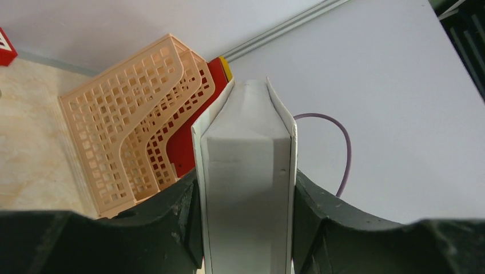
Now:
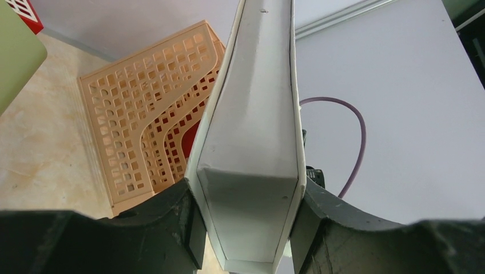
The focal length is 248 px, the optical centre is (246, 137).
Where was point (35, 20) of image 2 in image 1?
[9, 49]
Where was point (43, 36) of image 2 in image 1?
[21, 61]
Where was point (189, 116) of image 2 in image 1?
[171, 123]
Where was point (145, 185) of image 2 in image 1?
[127, 194]
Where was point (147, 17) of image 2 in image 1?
[121, 31]
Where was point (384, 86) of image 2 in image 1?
[366, 76]
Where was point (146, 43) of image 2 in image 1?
[126, 55]
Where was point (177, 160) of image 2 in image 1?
[162, 165]
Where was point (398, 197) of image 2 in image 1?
[386, 185]
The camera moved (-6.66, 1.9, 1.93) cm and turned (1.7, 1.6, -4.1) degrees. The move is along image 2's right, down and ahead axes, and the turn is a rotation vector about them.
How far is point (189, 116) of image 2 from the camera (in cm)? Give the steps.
In image 1: (171, 123)
Lens distortion: small
Corrected for the turn = (171, 123) rotated by (-1.7, -1.6, 4.1) degrees = (164, 125)
Shift in x = 164 - 189 = -25 px
Pixels from centre = 164 - 246 = -82 px
Depth = (focal length · move right - pixels from centre · move ahead) / shift = (248 · (-6.66) - (-82) · 1.93) / (-25) = (-1651.68 - (-158.26)) / (-25) = -1493.42 / (-25) = 59.7 cm
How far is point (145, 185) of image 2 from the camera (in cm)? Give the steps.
In image 1: (127, 194)
Lens distortion: small
Corrected for the turn = (127, 194) rotated by (-1.7, -1.6, 4.1) degrees = (113, 194)
Shift in x = 113 - 145 = -32 px
Pixels from centre = 113 - 246 = -133 px
Depth = (focal length · move right - pixels from centre · move ahead) / shift = (248 · (-6.66) - (-133) · 1.93) / (-32) = (-1651.68 - (-256.69)) / (-32) = -1394.99 / (-32) = 43.6 cm
